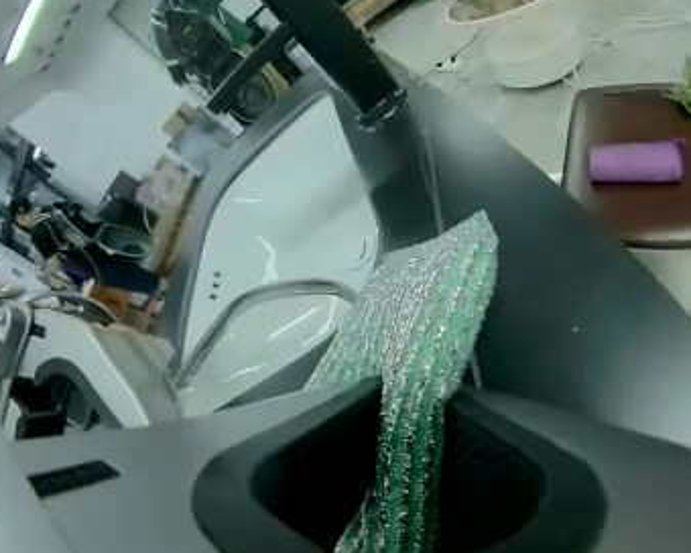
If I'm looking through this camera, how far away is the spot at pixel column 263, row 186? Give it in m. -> 0.536 metres
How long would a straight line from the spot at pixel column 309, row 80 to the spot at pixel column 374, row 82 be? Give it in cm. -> 37.2 centimetres
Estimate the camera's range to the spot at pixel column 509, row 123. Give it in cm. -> 108.4 centimetres
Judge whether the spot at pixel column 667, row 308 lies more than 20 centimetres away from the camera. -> No
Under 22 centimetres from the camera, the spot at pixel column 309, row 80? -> No
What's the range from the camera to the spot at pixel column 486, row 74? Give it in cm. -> 130.0 centimetres
